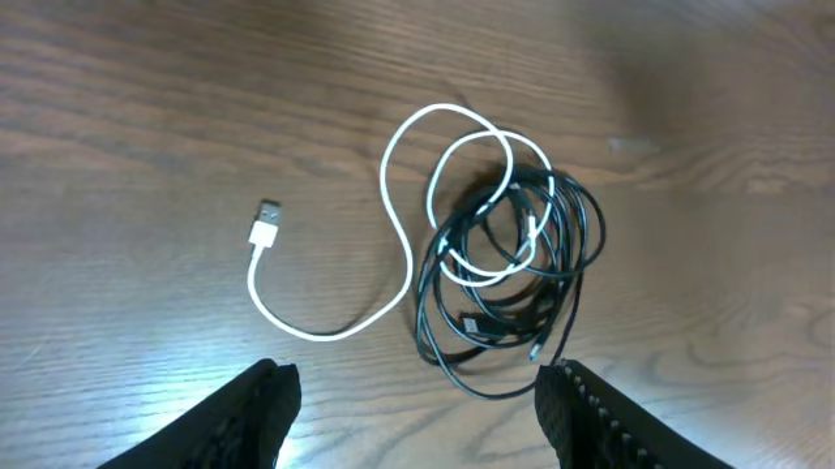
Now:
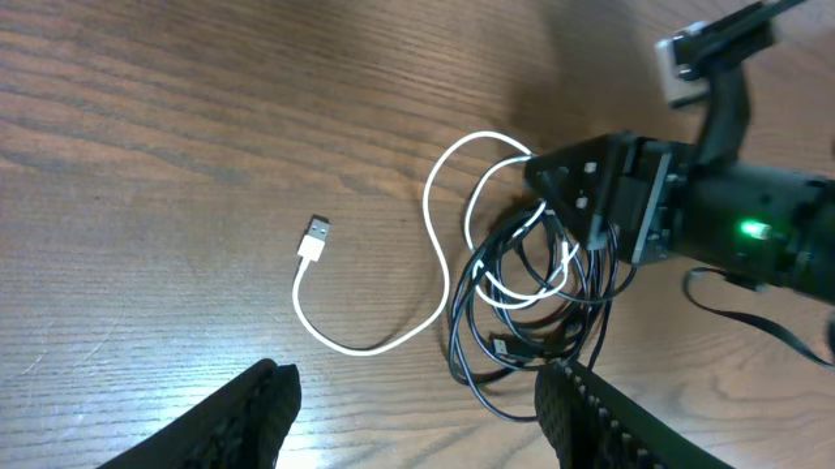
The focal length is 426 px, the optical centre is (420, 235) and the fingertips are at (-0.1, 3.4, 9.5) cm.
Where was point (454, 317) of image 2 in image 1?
[420, 297]
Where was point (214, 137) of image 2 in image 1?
[152, 123]
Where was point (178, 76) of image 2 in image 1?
[106, 58]
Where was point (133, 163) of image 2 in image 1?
[63, 153]
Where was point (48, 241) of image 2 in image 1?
out of view
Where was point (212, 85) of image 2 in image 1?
[145, 67]
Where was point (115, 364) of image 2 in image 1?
[59, 365]
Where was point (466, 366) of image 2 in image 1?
[436, 348]
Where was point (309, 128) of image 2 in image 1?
[256, 109]
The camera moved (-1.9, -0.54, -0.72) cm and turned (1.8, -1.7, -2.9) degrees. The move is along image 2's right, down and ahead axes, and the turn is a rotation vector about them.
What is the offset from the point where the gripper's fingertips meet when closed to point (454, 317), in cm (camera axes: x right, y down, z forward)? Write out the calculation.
Match in image 1: (420, 297)
Lens distortion: small
With the camera's turn undone = (420, 297) rotated by (-1.8, 1.7, 2.9) degrees = (429, 311)
Parallax in x = 429 - 454 = -25 px
Pixels from centre = 429 - 420 = 9 px
Depth = (focal length * move right - pixels from centre * move ahead) / parallax = (426 * (-1.9) - 9 * (-0.72)) / (-25) = (-809.4 - (-6.48)) / (-25) = -802.92 / (-25) = 32.1 cm
Right of the camera = (x - centre x) * depth / focal length = (454 - 420) * 32.1 / 426 = 2.6 cm
Down from the camera = (y - centre y) * depth / focal length = (317 - 235) * 32.1 / 426 = 6.2 cm
From the fingertips = (right, down, depth) - fingertips = (2.6, 6.2, 32.1) - (-0.1, 3.4, 9.5) = (2.7, 2.8, 22.6) cm
Is that point where the fingertips would close? no
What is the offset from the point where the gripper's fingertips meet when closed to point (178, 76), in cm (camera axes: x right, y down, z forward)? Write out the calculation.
Match in image 1: (106, 58)
Lens distortion: small
With the camera's turn undone = (106, 58) rotated by (-1.8, 1.7, 2.9) degrees = (138, 62)
Parallax in x = 138 - 178 = -40 px
Pixels from centre = 138 - 420 = -282 px
Depth = (focal length * move right - pixels from centre * move ahead) / parallax = (426 * (-1.9) - (-282) * (-0.72)) / (-40) = (-809.4 - 203.04) / (-40) = -1012.44 / (-40) = 25.3 cm
Right of the camera ~ -14.7 cm
Down from the camera ~ -9.5 cm
From the fingertips = (right, down, depth) - fingertips = (-14.7, -9.5, 25.3) - (-0.1, 3.4, 9.5) = (-14.6, -12.9, 15.8) cm
Is that point where the fingertips would close? no
